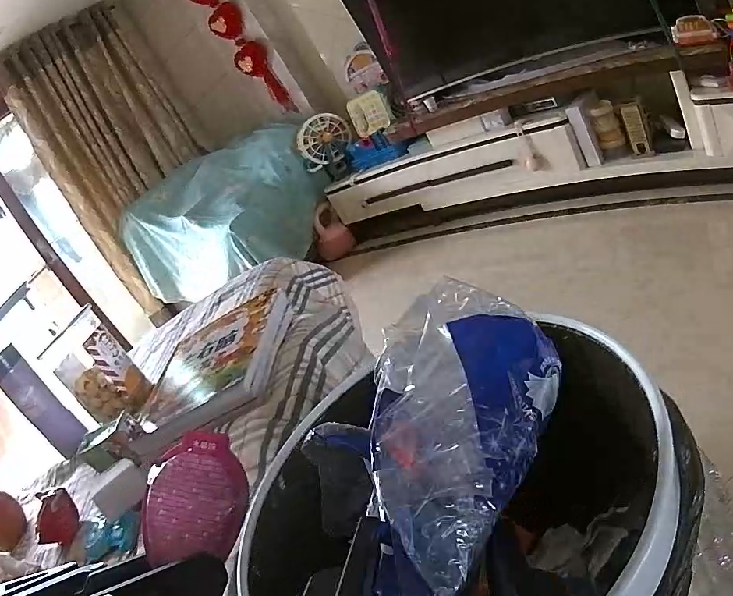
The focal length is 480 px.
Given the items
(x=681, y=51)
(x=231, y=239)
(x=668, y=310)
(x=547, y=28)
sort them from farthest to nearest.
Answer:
(x=231, y=239)
(x=547, y=28)
(x=681, y=51)
(x=668, y=310)

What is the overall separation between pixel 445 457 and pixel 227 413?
30.8 cm

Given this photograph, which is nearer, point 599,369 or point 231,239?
point 599,369

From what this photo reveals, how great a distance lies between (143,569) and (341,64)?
223.2cm

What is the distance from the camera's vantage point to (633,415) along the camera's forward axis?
17.3 cm

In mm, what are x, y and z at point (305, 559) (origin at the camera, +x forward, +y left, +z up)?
(214, 34, -128)

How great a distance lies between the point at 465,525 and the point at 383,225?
1.98 metres

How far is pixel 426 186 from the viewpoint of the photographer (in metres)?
1.79

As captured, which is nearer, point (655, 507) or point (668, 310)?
point (655, 507)

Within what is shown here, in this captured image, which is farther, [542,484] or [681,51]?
[681,51]

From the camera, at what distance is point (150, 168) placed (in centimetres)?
252.8

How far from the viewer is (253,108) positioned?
95.20 inches

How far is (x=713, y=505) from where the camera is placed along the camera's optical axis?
0.34 metres

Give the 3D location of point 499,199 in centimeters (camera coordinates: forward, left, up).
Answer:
(166.2, -46.1, 36.7)

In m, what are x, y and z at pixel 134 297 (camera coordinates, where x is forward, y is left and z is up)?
(2.439, 1.273, 0.061)

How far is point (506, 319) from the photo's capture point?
0.417ft

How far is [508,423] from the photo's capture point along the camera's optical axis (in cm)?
10.4

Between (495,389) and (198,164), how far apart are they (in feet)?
8.47

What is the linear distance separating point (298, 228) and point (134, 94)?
1.50m

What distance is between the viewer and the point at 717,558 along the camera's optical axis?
11.65 inches

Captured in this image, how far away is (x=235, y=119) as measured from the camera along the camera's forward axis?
2.55 meters

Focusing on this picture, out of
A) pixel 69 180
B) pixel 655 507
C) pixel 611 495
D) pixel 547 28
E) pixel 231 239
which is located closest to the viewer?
pixel 655 507

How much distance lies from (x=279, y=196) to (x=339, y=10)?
2.921ft
